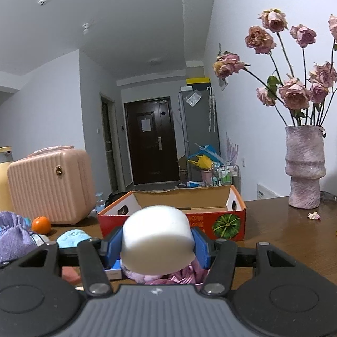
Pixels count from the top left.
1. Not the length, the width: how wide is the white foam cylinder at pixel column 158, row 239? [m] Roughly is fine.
0.05 meters
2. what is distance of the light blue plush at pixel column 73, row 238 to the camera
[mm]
404 millimeters
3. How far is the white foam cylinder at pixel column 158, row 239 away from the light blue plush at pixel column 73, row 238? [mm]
353 millimeters
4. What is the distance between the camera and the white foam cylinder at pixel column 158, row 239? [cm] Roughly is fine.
12 centimeters
